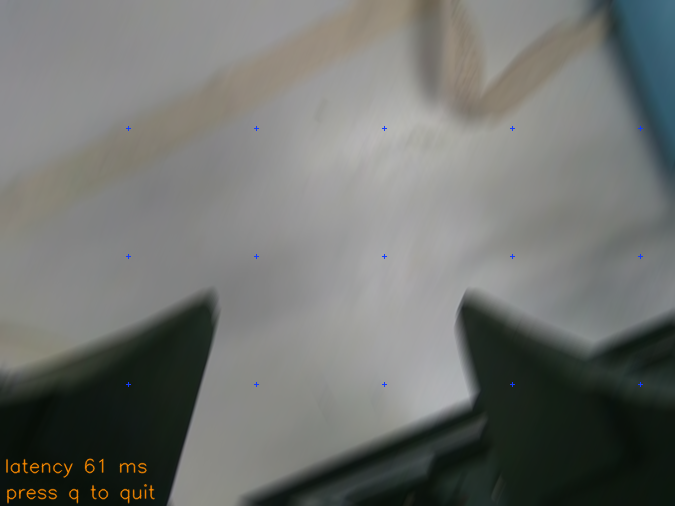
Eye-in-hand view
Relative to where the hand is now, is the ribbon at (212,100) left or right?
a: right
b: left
b: left
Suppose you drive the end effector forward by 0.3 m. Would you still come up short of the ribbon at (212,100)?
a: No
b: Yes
a: No
